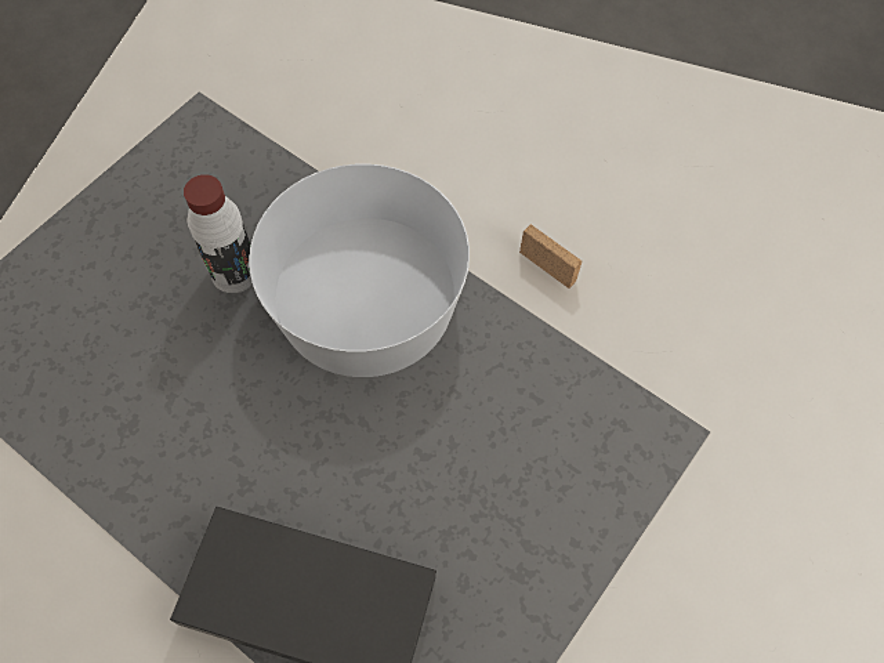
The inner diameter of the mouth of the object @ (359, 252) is 18.0 centimetres.
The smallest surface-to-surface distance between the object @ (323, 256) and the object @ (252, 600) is 13.7 centimetres.
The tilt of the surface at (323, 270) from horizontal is 0°.
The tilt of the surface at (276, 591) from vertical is 90°.
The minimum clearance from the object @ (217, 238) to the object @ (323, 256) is 1.1 centimetres.
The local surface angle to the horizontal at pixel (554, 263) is 89°.
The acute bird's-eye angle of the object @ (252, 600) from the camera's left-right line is 16°.
